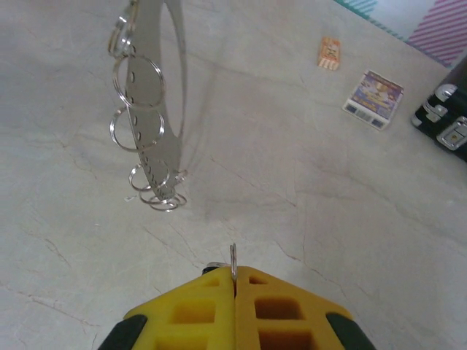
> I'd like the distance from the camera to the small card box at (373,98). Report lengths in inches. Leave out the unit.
14.8
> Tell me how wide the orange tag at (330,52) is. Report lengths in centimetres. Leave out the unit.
3.2
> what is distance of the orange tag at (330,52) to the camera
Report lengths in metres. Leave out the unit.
0.425
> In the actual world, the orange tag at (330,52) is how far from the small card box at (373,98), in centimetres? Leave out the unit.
10.5
